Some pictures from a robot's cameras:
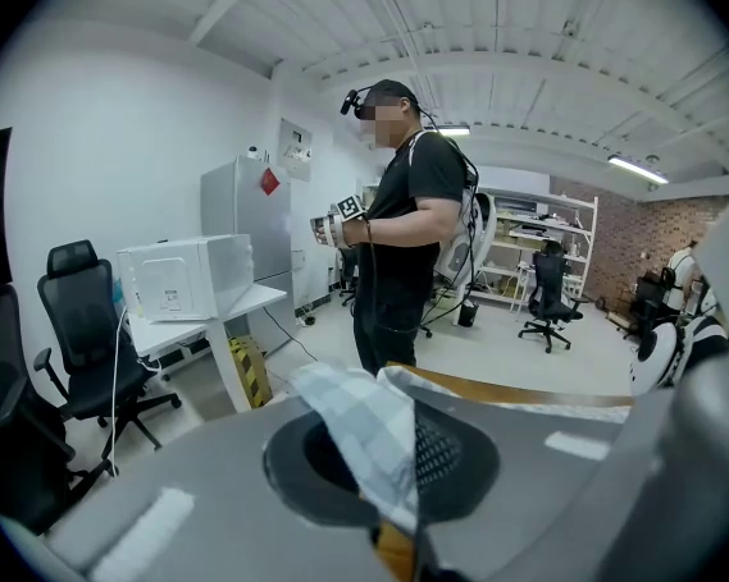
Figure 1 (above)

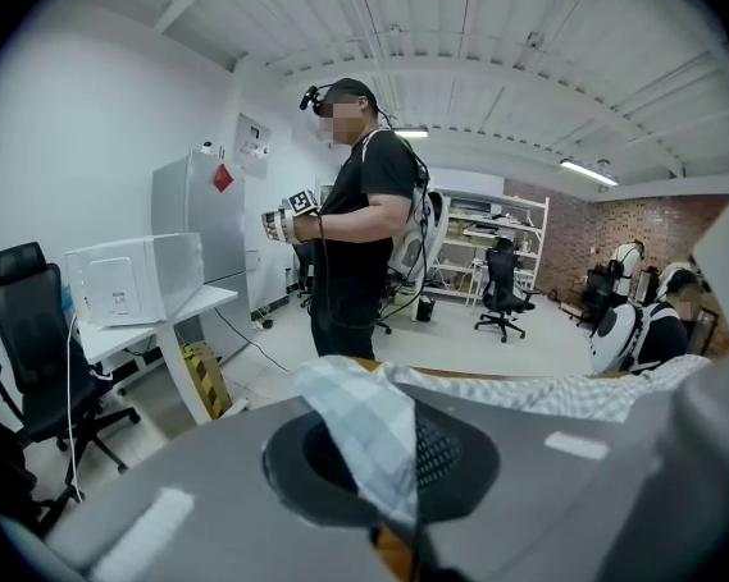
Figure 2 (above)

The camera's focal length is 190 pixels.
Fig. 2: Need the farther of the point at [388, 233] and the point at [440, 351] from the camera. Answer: The point at [440, 351].
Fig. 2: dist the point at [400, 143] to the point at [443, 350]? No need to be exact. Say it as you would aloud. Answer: Six feet.
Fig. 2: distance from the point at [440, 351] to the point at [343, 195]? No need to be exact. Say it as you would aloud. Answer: Five feet.
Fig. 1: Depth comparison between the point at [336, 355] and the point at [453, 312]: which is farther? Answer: The point at [453, 312].
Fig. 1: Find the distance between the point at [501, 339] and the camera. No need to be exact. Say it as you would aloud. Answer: Six feet.
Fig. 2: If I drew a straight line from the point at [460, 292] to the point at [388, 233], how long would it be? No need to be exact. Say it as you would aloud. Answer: Nine feet.
